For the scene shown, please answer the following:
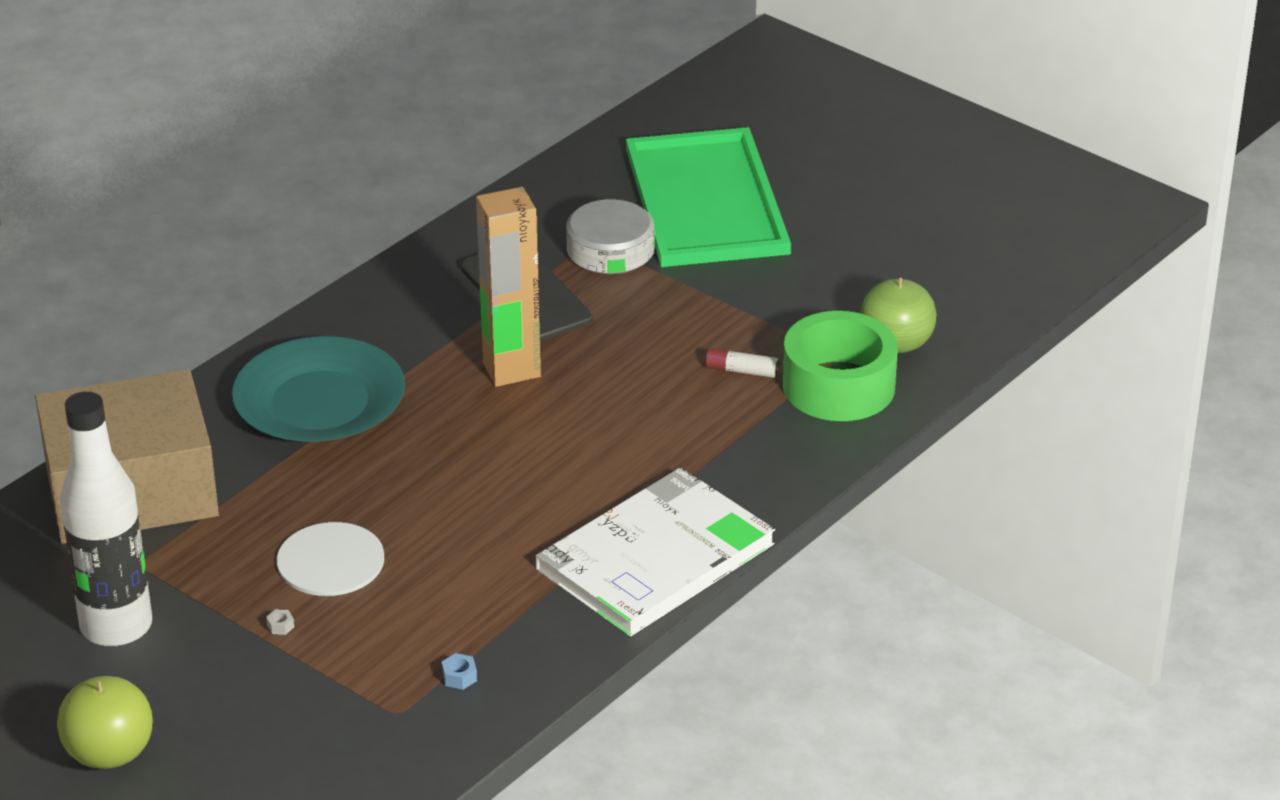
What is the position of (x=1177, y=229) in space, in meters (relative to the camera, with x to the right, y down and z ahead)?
(0.530, -0.168, 2.947)

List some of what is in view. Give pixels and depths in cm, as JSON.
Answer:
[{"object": "book", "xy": [655, 551], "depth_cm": 253.7}, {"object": "nut", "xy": [459, 665], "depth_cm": 244.2}]

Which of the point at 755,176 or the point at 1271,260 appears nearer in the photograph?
the point at 755,176

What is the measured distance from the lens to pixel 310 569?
99.94 inches

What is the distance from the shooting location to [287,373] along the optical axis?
2.750 meters

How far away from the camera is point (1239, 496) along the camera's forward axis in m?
3.644

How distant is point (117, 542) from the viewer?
7.901 feet

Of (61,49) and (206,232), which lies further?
(61,49)

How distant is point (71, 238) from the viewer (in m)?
4.082

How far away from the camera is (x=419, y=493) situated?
8.609 ft

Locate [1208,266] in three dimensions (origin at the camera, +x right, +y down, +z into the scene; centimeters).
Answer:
(57.4, -13.5, 302.2)

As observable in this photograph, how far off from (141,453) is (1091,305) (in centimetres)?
92.4

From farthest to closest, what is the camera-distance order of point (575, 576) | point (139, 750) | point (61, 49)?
1. point (61, 49)
2. point (575, 576)
3. point (139, 750)

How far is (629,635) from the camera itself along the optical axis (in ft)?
8.130

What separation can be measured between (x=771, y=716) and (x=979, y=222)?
0.683m

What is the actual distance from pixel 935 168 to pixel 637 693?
72.7 cm

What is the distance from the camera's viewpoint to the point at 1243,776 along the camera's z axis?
326.7 cm

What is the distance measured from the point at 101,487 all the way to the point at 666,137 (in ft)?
2.886
